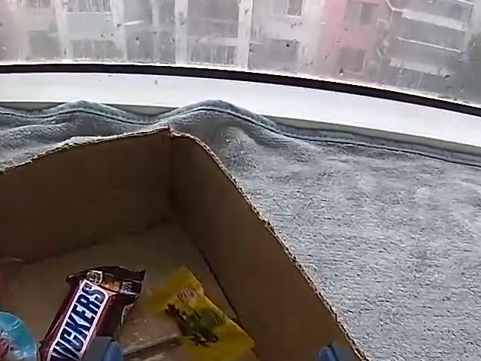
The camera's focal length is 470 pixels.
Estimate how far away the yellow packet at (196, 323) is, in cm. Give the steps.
True size ≈ 2.3 cm
Opposite edges: (182, 337), (216, 306)
Apparent size = √((216 - 182)² + (337 - 306)²) = 46 px
Distance = focal length × true size / apparent size = 470 × 2.3 / 46 = 23.5 cm
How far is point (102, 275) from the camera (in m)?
0.226
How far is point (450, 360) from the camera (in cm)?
21.9
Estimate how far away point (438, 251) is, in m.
0.270
